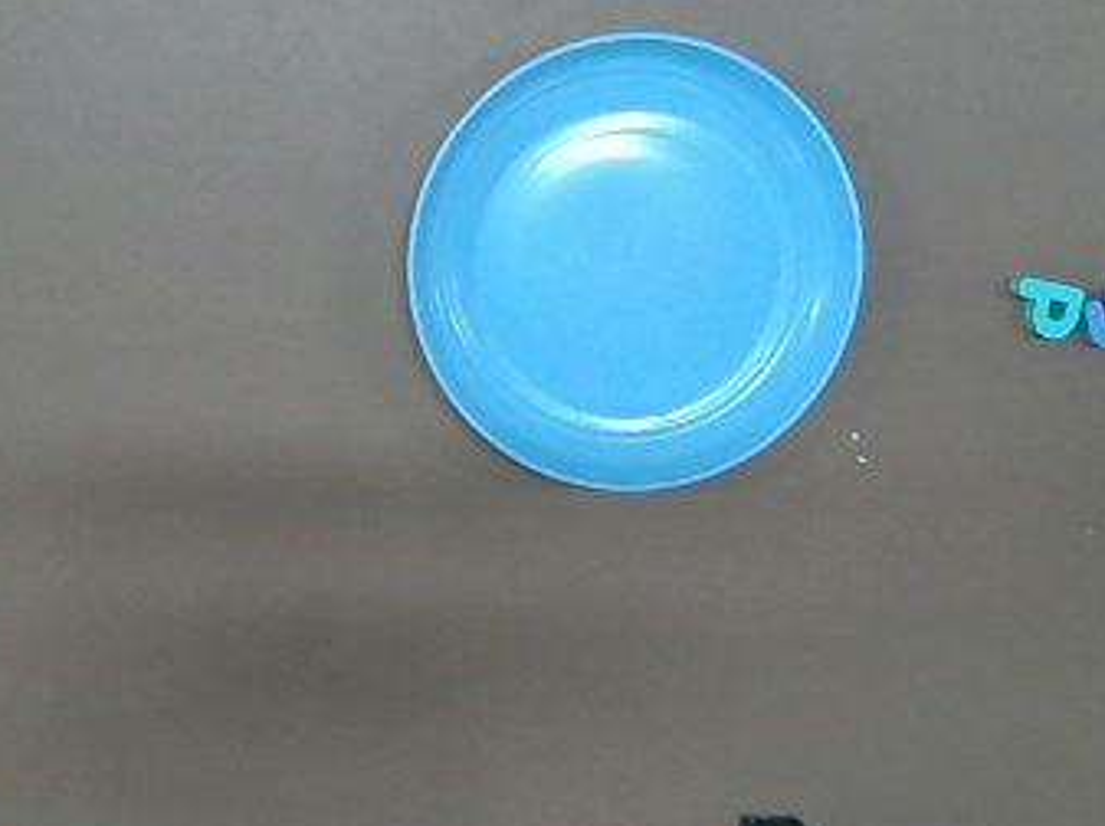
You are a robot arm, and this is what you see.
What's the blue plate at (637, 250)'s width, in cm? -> About 19.7 cm.
